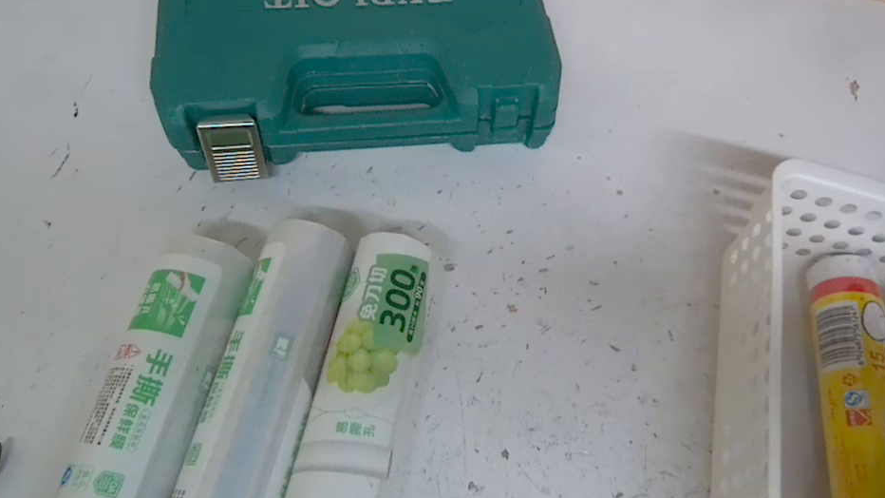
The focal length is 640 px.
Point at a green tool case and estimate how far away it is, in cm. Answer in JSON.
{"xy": [359, 25], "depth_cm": 39.1}
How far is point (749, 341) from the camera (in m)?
0.34
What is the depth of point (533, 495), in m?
0.34
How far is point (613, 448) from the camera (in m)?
0.35
